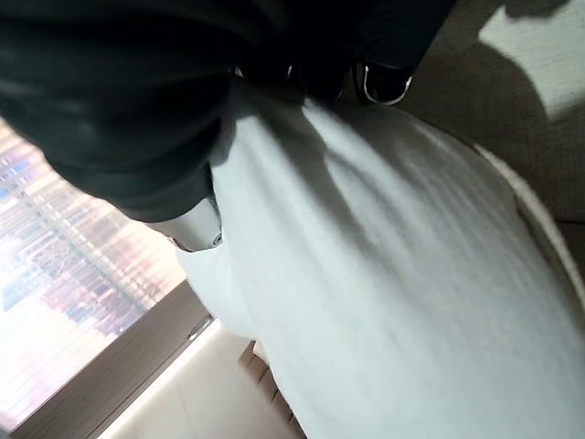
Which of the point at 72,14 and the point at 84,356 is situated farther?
the point at 84,356

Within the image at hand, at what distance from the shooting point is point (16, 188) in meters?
0.877

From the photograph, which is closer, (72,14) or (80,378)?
(72,14)

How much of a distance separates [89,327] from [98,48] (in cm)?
112.5

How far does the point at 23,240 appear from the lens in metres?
0.886

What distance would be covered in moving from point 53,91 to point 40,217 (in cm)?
106.4

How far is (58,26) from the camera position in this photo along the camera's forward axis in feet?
0.257

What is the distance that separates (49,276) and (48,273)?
0.012m

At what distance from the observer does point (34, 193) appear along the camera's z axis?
0.899 metres

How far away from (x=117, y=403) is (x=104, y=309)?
0.313 metres

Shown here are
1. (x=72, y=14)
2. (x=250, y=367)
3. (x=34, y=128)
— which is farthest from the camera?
(x=250, y=367)

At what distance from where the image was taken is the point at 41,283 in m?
0.911

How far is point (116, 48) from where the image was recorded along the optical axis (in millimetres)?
87

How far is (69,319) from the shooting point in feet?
3.109

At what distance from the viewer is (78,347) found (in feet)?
3.124

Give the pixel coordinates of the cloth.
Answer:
(411, 275)

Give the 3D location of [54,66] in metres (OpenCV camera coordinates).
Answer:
(-0.065, -0.048, 0.083)

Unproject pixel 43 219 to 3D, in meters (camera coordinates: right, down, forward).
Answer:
(-0.742, -0.043, 0.914)
